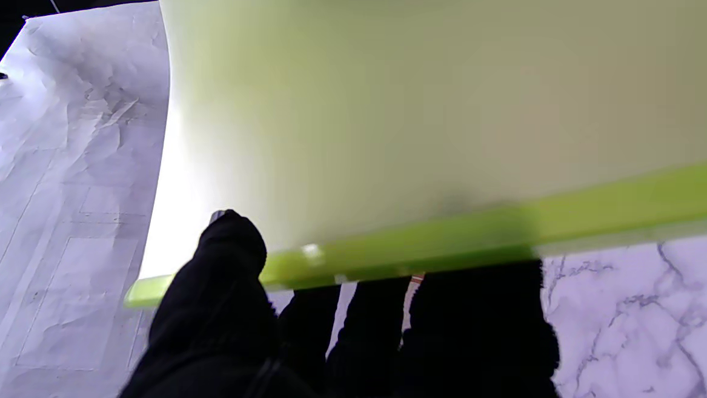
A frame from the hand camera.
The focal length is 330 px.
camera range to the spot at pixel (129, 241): 57.5 cm.
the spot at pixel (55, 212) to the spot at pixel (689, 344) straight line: 86.1 cm.
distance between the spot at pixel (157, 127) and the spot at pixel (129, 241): 27.3 cm.
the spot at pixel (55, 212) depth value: 58.8 cm.
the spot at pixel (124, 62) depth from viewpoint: 81.0 cm.
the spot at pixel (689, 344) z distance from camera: 20.9 cm.
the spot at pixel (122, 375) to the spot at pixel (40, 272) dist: 24.2 cm.
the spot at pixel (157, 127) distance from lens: 71.5 cm.
